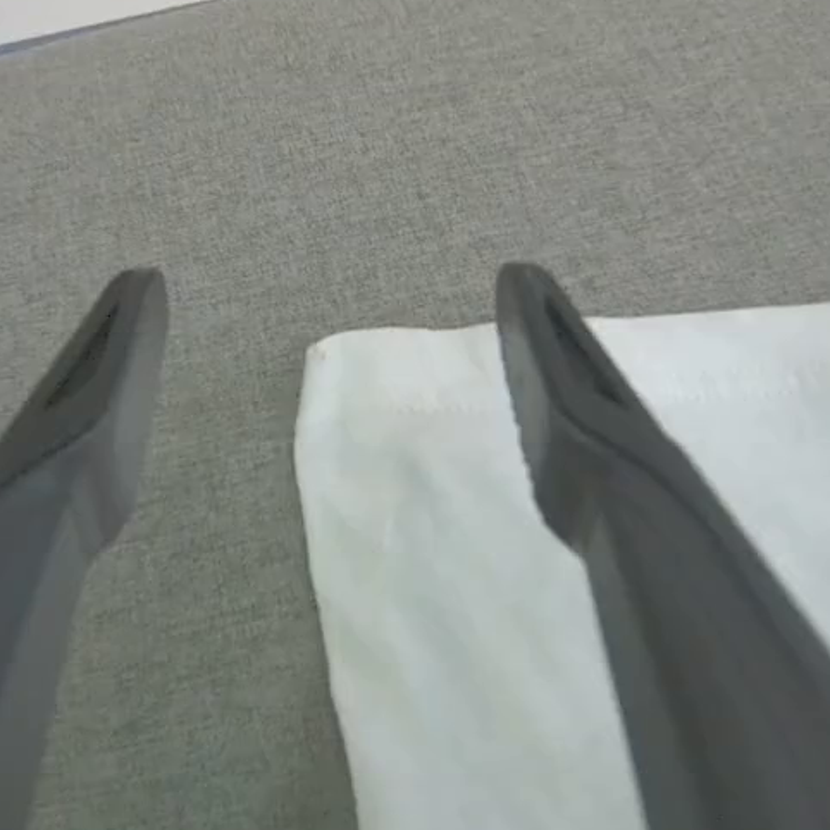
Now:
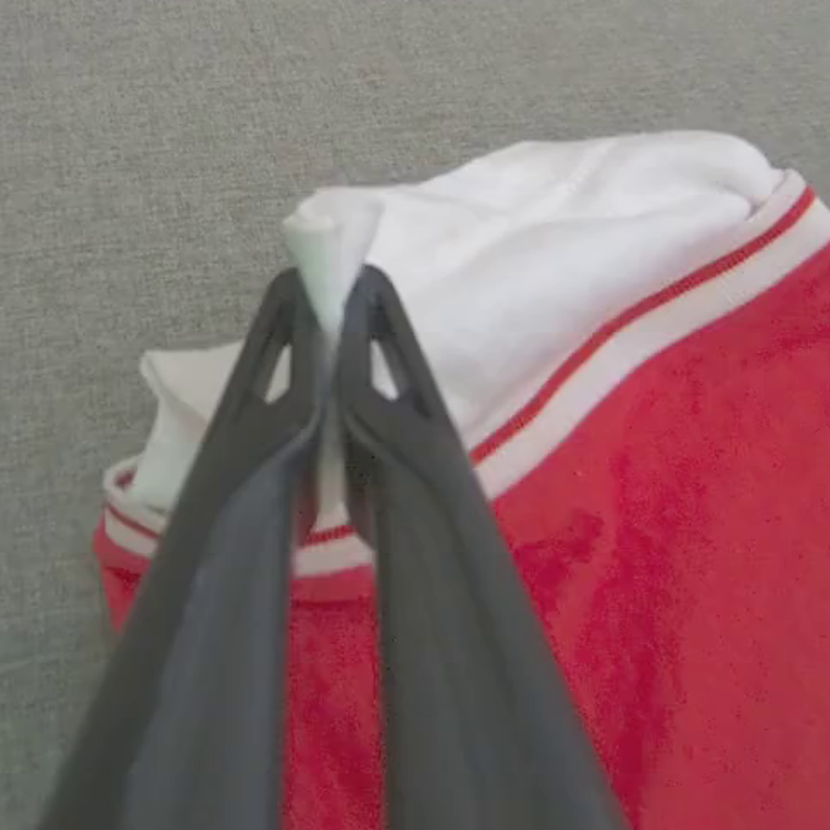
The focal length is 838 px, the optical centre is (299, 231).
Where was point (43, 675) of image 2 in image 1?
out of view
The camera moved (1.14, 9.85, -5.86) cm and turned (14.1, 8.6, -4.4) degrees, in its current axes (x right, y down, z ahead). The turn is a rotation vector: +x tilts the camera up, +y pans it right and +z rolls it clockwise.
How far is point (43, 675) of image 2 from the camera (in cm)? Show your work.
Same point in image 1: out of view, so can't triangulate
Depth ≈ 14.1 cm
